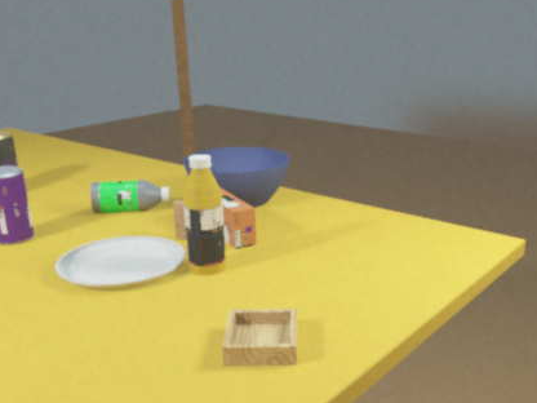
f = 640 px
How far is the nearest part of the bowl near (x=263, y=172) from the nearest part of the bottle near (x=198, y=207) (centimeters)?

21.5 cm.

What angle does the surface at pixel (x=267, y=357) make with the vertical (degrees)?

0°.

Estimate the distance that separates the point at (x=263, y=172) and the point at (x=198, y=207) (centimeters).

30.0 cm.

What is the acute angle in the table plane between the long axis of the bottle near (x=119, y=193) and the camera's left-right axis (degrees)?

5°.

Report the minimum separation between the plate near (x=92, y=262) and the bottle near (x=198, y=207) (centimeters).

0.8 cm.

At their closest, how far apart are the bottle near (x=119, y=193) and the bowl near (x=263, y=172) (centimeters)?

4.4 cm.

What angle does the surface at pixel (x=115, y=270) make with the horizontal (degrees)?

0°.

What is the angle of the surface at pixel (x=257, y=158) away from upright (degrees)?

17°.

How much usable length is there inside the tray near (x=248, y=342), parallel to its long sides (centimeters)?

7.9 cm.

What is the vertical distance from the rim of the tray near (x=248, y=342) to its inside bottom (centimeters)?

1.8 cm.

